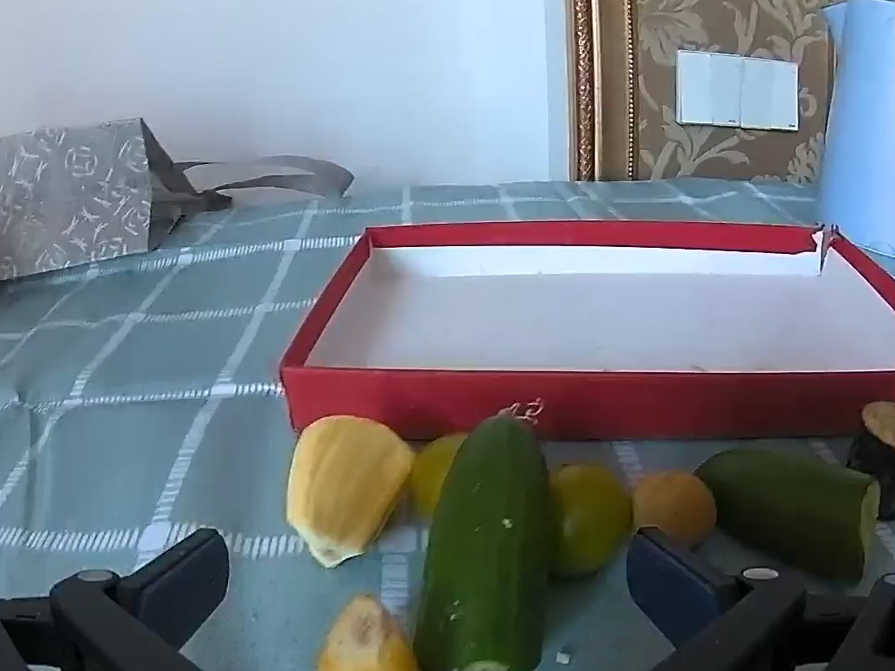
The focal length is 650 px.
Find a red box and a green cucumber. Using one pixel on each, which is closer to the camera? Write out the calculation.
Red box: pixel (635, 330), depth: about 33.4 cm
Green cucumber: pixel (481, 610), depth: about 15.0 cm
Depths: 15.0 < 33.4
Closer to the camera: green cucumber
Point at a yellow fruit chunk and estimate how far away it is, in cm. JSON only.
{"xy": [366, 668], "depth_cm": 12.9}
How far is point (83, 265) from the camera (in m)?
0.507
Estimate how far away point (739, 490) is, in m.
0.195
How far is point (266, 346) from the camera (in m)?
0.351
